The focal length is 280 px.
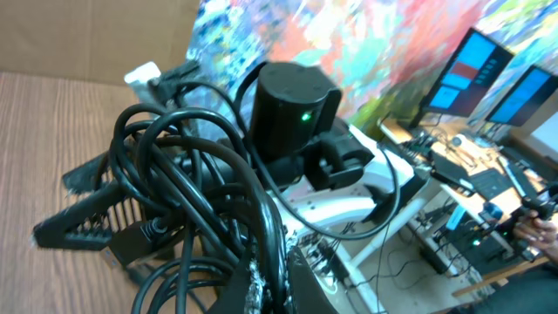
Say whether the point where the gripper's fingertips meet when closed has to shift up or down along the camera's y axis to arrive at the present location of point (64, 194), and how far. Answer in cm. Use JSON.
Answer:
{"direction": "down", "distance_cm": 2.6}

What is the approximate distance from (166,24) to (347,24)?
56.9 centimetres

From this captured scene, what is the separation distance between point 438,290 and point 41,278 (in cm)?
219.8

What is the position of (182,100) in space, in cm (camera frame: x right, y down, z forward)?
(-7.4, -4.3, 21.5)

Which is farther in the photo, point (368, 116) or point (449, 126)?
point (449, 126)

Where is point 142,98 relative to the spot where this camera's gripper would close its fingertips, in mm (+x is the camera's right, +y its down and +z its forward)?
(-99, -77, 110)

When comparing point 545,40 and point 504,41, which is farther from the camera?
point 545,40

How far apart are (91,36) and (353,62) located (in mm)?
824

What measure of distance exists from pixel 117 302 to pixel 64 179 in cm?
21.9

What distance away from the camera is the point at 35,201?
431 millimetres

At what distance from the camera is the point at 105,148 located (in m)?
0.562

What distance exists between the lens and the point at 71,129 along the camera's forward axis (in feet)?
1.842

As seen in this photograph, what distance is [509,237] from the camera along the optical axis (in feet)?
3.151

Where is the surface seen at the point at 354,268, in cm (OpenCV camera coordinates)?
(44.5, 66.1, 168.8)

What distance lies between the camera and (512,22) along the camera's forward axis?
4.412 feet

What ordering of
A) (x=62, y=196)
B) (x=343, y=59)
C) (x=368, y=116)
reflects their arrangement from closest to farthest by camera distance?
(x=62, y=196)
(x=343, y=59)
(x=368, y=116)

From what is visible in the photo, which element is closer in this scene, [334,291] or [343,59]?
[343,59]

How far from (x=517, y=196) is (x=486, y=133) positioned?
77.7 cm

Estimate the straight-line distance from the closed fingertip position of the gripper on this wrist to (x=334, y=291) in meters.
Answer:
1.660

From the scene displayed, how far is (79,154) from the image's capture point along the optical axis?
526 mm

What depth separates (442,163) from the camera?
1183 mm

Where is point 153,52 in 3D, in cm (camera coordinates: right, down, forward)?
(-31.6, -26.3, 70.8)

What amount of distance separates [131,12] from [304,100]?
0.607 m

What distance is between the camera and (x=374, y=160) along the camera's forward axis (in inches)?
14.51

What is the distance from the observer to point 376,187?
453 millimetres

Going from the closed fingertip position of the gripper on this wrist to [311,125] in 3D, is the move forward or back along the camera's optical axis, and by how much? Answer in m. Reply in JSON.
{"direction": "forward", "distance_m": 0.138}

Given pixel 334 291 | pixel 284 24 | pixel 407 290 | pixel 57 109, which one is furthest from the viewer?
pixel 407 290
